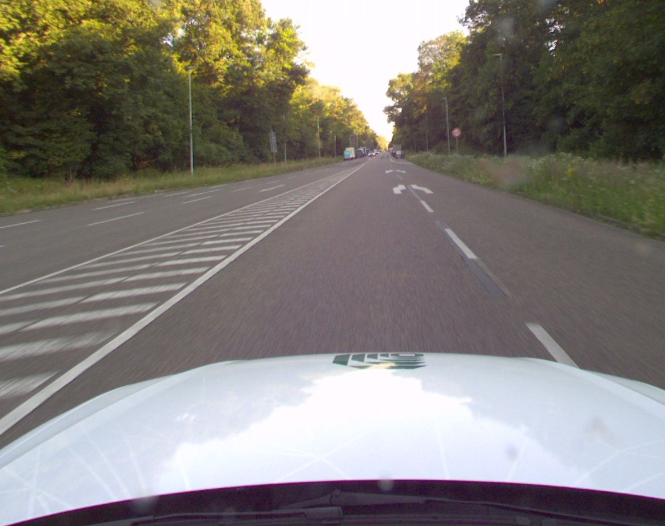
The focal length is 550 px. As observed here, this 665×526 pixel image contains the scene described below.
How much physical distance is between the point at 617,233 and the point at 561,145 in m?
22.0

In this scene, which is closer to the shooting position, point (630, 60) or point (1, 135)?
point (630, 60)

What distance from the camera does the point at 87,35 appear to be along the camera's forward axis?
27019mm

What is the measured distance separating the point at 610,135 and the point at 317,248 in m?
20.0

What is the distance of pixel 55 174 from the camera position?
33.3 m

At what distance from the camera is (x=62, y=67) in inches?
1127

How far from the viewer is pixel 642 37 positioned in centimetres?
1853

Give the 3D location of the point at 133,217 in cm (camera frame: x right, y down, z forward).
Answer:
(-593, -142, 1718)

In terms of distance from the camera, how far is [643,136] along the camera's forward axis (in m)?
20.8

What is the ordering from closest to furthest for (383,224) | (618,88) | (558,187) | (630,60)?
(383,224) < (558,187) < (630,60) < (618,88)

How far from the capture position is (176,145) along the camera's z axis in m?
42.9

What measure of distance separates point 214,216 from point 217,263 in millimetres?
7527

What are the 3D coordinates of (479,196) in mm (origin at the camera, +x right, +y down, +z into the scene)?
(5026, -2215, 18557)

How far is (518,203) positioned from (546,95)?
22.8m

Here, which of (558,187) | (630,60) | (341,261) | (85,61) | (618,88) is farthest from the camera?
(85,61)

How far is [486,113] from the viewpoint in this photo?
42342 millimetres

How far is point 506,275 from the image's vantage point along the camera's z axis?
7.02 m

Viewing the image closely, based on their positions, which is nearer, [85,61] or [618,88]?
[618,88]

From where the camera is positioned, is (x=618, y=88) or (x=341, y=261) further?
(x=618, y=88)

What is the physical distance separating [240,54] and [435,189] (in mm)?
41855

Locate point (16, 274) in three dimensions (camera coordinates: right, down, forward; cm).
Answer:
(-460, 10, 870)

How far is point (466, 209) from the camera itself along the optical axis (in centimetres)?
1457

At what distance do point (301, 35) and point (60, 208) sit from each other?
134ft
